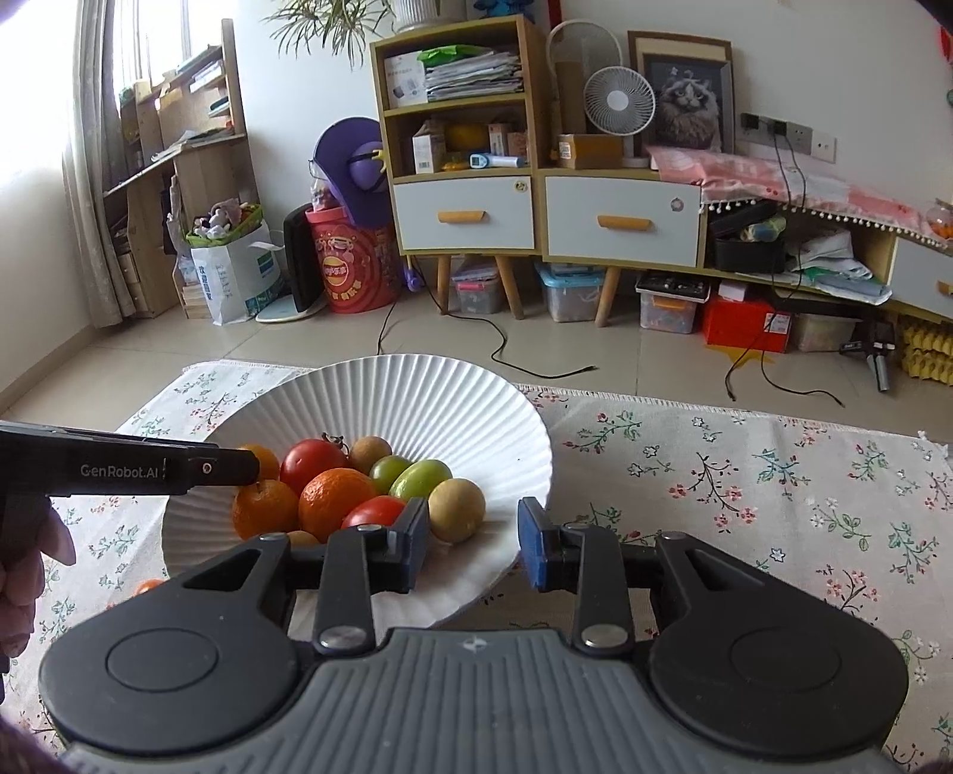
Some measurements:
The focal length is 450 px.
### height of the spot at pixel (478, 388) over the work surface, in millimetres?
39 mm

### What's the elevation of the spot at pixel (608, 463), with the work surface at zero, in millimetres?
0 mm

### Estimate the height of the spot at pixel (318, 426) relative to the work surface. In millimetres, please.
23 mm

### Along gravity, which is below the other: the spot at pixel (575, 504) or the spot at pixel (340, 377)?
the spot at pixel (575, 504)

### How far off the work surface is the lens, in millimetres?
186 mm

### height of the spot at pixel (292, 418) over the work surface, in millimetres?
29 mm

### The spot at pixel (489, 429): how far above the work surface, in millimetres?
32 mm

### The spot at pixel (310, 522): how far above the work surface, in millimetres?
39 mm

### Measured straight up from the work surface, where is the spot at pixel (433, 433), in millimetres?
21 mm

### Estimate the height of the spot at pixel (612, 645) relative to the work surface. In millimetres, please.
125 mm

